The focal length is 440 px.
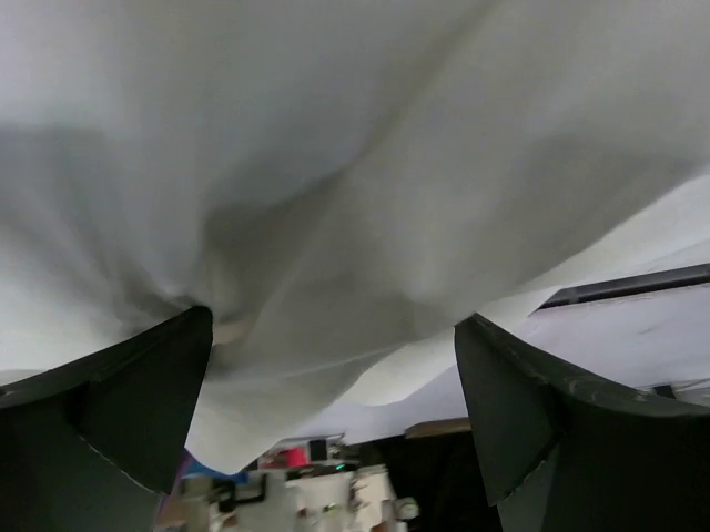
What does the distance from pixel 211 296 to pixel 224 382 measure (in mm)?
44

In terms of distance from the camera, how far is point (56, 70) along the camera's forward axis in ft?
0.21

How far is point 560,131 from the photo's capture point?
89mm

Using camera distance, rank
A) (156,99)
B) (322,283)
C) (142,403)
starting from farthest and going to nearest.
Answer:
(322,283) → (142,403) → (156,99)

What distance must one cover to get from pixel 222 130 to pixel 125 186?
0.087ft

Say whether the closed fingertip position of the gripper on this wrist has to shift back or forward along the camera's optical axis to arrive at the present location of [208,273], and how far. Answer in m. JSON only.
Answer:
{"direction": "back", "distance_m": 0.024}

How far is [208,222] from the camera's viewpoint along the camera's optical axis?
0.345ft

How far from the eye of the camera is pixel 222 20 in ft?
0.20

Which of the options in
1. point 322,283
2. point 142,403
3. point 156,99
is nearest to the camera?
point 156,99

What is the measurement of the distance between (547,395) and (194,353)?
10.0cm

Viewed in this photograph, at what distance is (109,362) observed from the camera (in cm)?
9.4

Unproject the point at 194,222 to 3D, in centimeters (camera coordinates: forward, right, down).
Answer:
(10.4, -3.6, -1.1)

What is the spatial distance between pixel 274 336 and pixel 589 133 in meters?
0.10

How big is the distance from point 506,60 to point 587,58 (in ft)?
0.05

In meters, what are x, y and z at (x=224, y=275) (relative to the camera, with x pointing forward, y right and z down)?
(0.127, -0.035, 0.002)

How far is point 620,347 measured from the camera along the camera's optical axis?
0.28 m

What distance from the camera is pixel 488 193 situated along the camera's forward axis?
105mm

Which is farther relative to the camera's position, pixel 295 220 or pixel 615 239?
pixel 615 239

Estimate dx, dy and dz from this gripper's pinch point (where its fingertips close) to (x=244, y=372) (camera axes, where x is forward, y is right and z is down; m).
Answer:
(0.005, -0.031, 0.020)

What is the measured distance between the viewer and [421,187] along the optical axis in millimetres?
101

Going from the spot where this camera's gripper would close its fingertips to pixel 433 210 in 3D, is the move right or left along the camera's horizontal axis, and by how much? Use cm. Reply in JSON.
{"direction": "right", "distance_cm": 2.7}

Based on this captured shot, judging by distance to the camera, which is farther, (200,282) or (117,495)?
(200,282)

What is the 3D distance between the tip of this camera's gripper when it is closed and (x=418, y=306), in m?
0.03

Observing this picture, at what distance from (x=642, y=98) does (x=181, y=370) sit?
128 mm

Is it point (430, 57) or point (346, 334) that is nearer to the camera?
point (430, 57)

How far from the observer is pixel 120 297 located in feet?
0.43

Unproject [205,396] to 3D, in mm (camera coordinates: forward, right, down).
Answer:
(175, -57, 51)
